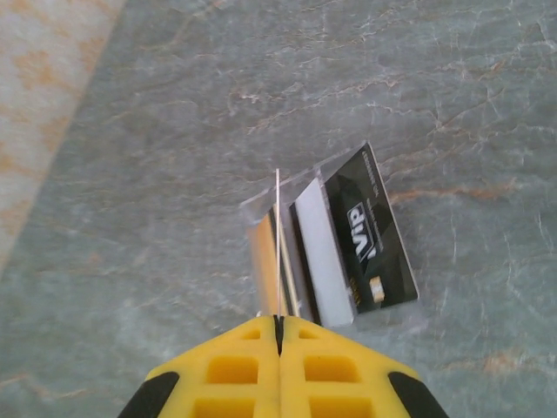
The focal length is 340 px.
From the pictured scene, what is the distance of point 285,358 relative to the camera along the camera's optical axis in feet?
0.222

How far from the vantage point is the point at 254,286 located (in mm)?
272

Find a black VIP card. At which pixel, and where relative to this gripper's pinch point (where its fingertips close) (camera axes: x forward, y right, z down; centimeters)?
(365, 239), offset (9.5, 4.6, -1.7)

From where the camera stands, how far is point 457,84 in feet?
0.779

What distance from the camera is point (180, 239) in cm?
32.0

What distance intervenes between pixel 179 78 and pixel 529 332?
383mm

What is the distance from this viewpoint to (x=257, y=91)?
0.322 meters

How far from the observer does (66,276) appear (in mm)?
388

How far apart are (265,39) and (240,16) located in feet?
0.176

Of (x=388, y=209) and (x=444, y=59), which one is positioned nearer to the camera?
(x=388, y=209)

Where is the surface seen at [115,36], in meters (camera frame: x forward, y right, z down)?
(0.469, -0.232, -0.237)

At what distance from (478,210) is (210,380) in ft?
0.666

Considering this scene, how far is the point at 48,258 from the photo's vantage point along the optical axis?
0.413 meters

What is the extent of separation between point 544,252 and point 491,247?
0.026 m

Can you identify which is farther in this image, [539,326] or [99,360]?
[99,360]

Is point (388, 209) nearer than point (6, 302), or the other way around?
point (388, 209)

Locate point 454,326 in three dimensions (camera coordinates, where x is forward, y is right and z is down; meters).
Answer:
(0.203, 0.104, 0.072)

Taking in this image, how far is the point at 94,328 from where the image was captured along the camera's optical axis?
13.60 inches
